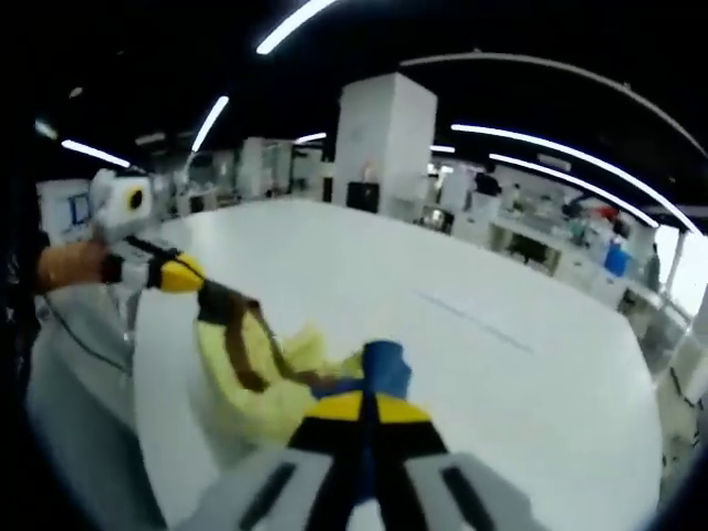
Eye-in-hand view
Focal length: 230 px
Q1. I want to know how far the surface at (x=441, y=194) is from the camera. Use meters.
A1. 2.287 meters

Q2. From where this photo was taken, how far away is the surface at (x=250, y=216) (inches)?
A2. 43.9 inches

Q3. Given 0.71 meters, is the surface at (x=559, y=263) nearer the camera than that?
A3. No

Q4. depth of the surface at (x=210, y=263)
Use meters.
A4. 0.564 meters

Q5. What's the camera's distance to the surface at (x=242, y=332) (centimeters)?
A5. 19.3 centimeters

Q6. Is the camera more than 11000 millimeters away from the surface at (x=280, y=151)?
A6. No

